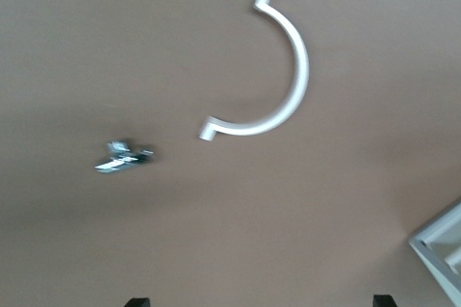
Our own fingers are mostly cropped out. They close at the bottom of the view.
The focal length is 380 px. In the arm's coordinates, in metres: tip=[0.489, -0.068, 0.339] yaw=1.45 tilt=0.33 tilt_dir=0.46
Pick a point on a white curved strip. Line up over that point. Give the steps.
White curved strip: at (214, 125)
Where the gripper would land: (228, 118)
Offset right in the picture ≈ -0.018 m
Offset up in the picture ≈ -0.003 m
Picture right, in the arm's axes = (cos(yaw), sin(yaw)) = (cos(1.45), sin(1.45)) = (0.121, 0.993)
Picture up, in the arm's axes = (-sin(yaw), cos(yaw)) = (-0.993, 0.121)
Move = offset right * picture right + offset up * picture up = -0.018 * (0.121, 0.993) + (-0.003) * (-0.993, 0.121) = (0.001, -0.018) m
Goal = tip + move = (0.489, -0.068) + (0.001, -0.018) = (0.490, -0.086) m
Length of the move = sqrt(0.001^2 + (-0.018)^2) = 0.018 m
Lined up before moving (within 0.02 m)? 0.018 < 0.02, so yes
